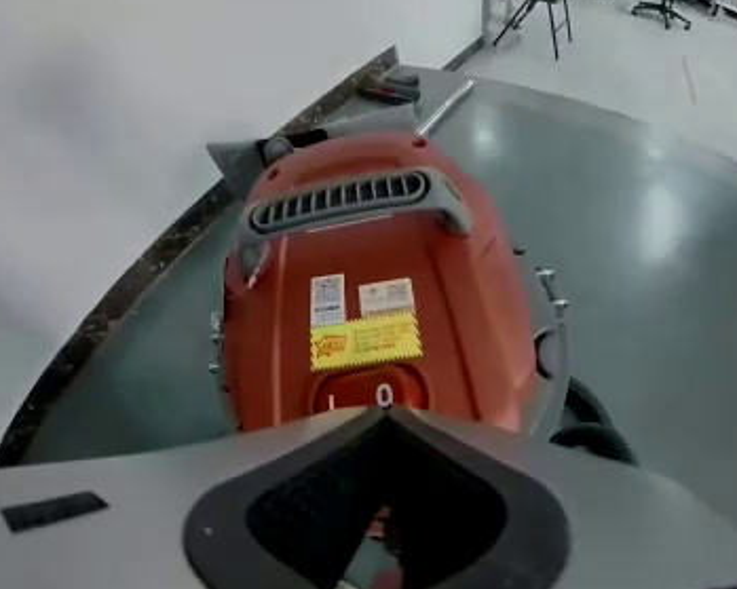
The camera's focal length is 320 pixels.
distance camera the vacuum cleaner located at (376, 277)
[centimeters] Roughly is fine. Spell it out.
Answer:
eighteen centimetres
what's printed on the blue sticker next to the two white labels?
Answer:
there's no blue sticker there, it's yellow
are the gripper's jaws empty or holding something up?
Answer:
they look empty
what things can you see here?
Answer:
a big red machine with a grey handle, a black hose, a metal tube, a grey floor, a white wall and some chair or stool legs
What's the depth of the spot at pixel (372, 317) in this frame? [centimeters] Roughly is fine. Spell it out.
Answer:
eighteen centimetres
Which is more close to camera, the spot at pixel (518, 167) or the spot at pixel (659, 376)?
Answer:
the spot at pixel (659, 376)
